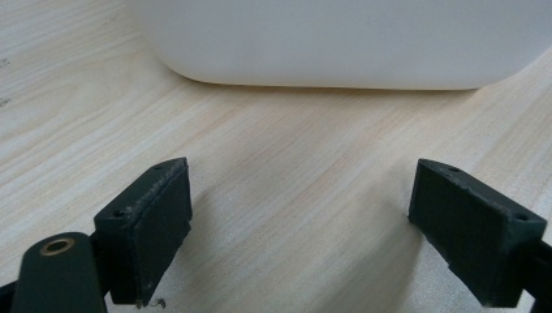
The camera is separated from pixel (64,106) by fifteen centimetres.
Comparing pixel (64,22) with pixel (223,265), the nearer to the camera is pixel (223,265).
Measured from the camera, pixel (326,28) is eleven centimetres away.
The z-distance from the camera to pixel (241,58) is thirteen centimetres.
